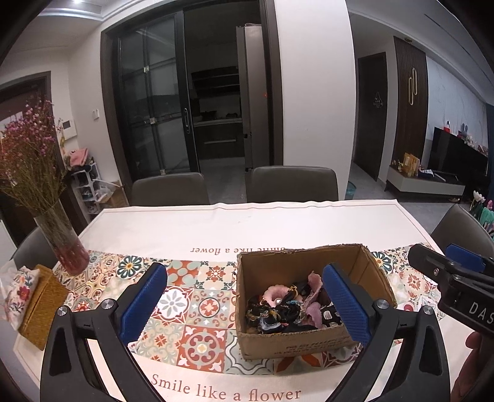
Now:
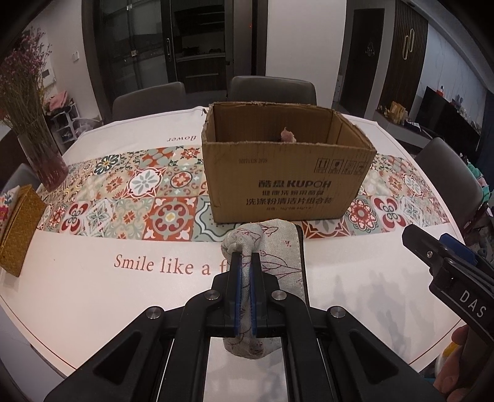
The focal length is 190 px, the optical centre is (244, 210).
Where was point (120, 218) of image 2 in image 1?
[151, 339]
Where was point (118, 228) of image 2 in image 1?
[151, 349]
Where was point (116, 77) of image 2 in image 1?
[136, 143]
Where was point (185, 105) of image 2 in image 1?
[206, 200]
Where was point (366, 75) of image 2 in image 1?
[377, 129]
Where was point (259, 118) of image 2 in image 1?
[287, 264]
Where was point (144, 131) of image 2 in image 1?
[165, 231]
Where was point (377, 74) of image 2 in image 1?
[388, 126]
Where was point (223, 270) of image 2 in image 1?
[252, 397]
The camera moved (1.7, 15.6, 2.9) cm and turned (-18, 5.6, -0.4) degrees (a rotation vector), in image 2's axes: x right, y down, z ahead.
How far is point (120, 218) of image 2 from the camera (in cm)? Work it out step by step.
Match in image 1: (151, 339)
Lens distortion: too large to triangulate
Depth ≈ 32.5 cm
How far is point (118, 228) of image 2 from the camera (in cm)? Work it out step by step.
Match in image 1: (151, 349)
Lens distortion: too large to triangulate
Depth ≈ 31.0 cm
